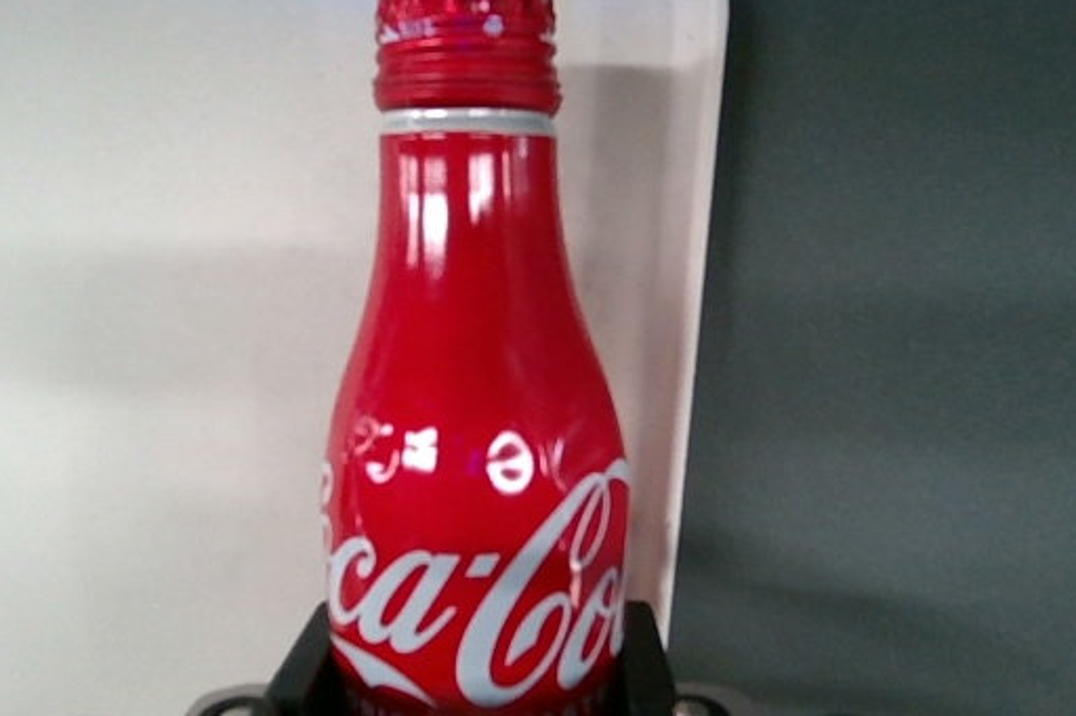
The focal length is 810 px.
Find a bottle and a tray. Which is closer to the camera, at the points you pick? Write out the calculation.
Bottle: at (476, 473), depth ≈ 10.7 cm
Tray: at (110, 112), depth ≈ 18.6 cm
Comparison: 10.7 < 18.6
Closer: bottle
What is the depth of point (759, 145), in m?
0.169
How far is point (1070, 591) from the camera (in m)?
0.174
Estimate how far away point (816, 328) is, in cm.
17.3
